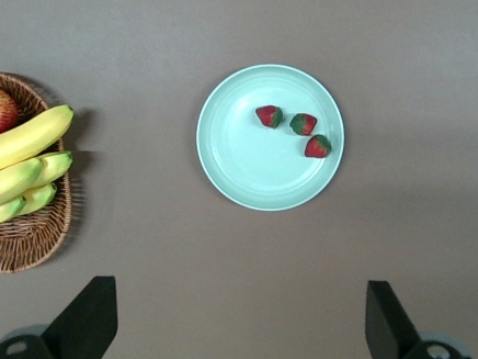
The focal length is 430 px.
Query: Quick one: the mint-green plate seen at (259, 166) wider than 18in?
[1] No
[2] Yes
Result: 1
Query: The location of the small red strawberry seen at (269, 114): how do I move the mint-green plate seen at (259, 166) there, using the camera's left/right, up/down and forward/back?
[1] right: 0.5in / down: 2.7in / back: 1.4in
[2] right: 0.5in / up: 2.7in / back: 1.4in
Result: 2
